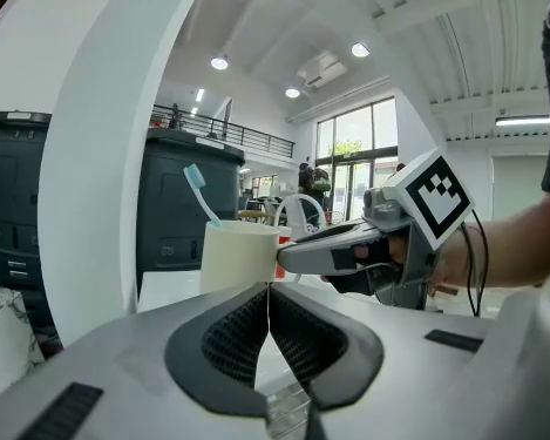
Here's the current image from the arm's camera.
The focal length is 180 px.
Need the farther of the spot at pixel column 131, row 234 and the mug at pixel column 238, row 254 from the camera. The spot at pixel column 131, row 234 is further.
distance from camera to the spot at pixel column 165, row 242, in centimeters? I'd estimate 63.5 cm.
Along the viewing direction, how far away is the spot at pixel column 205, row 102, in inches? Close to 193.2 in.
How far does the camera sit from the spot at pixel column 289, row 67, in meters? Somewhere near 4.380 m.
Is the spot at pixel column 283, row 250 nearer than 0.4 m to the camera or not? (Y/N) Y
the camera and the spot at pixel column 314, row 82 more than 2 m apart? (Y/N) Y
